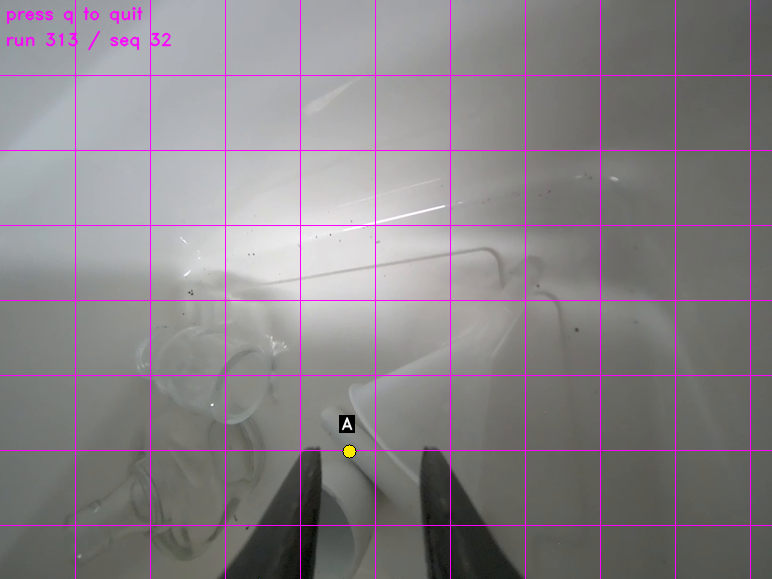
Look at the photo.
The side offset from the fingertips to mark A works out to 1.1 cm to the left.
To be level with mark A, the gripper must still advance 5.9 cm.
